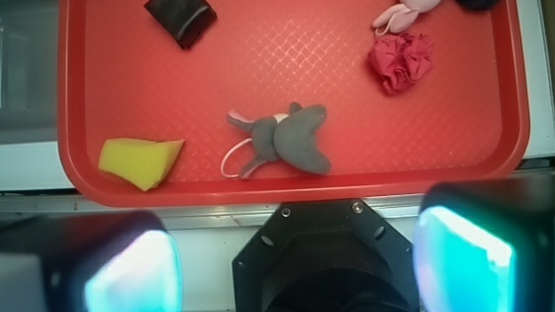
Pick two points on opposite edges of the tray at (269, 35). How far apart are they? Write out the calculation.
Actual size ≈ 40.4 cm
Edge pixels: (58, 44), (518, 26)
Size in pixels = √((518 − 58)² + (44 − 26)²) = 460 px
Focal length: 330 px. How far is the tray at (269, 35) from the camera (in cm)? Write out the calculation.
Distance = focal length × actual size / size in pixels = 330 × 40.4 / 460 = 29.0 cm
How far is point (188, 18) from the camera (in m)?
0.270
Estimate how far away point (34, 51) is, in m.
0.303
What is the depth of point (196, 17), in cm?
27.1
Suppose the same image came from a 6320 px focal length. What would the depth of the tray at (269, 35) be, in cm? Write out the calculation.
Distance = focal length × actual size / size in pixels = 6320 × 40.4 / 460 = 555.1 cm
